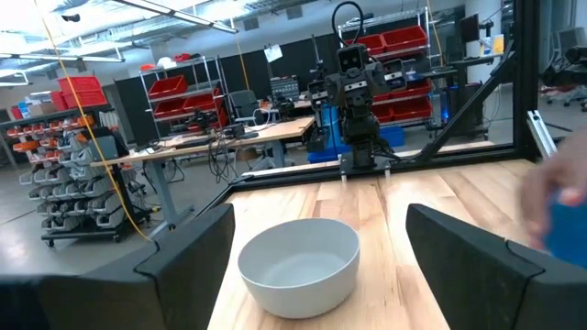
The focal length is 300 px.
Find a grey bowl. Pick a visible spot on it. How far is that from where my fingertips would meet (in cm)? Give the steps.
Where the fingertips would meet: pixel (323, 219), depth ≈ 11.0 cm
Grey bowl: pixel (298, 266), depth ≈ 44.4 cm
Forward = object depth − fingertip depth = 44.4 − 11.0 = 33.4 cm
Right of the fingertips ≈ -0.6 cm
Down from the fingertips ≈ 12.9 cm
Straight-line distance = √(forward² + right² + down²) = √(33.4² + (-0.6)² + 12.9²) = 35.8 cm
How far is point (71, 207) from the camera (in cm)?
250.1
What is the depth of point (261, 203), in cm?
70.9
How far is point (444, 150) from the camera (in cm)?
80.0
